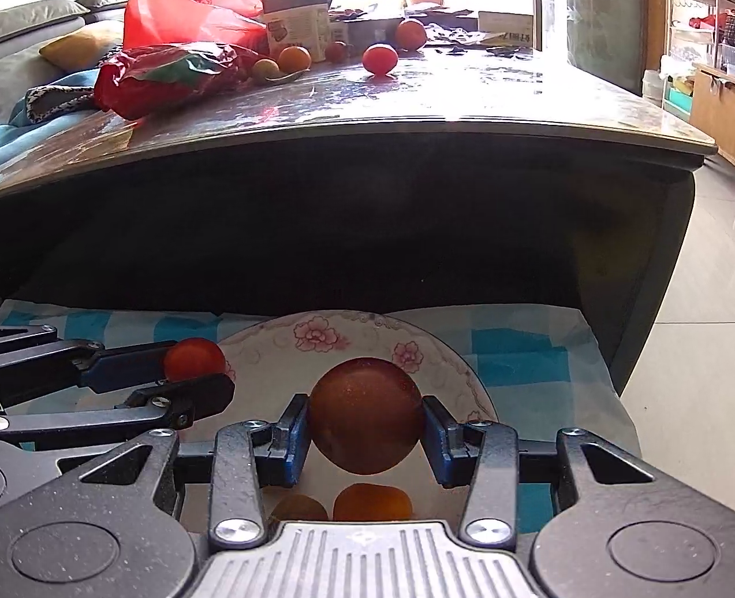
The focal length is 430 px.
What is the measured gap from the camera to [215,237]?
25.2 centimetres

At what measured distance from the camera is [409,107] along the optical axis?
20.3 cm

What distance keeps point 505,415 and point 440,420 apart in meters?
0.11

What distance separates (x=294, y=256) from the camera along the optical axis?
10.07 inches

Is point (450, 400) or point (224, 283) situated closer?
point (450, 400)

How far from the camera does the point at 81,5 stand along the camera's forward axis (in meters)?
1.08

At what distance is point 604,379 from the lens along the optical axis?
0.723ft

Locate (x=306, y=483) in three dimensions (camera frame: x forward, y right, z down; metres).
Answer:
(0.195, -0.030, 0.090)

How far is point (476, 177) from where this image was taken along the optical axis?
0.21 metres

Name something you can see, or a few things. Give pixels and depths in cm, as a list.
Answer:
- orange fruit (372, 502): 15.7 cm
- dark glossy table (365, 125): 18.9 cm
- larger dark red fruit (365, 414): 12.1 cm
- blue-checked cloth (515, 356): 23.3 cm

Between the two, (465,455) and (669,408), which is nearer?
(465,455)

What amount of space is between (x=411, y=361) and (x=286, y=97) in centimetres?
19.0

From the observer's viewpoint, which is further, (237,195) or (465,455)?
(237,195)

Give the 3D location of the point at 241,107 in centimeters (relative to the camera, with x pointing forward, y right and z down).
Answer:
(26.0, -8.5, -12.9)

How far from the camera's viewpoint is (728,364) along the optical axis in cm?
52.4

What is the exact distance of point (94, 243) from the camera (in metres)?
0.27

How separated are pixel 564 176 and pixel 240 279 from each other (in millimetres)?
206

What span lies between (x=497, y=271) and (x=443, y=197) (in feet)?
0.20
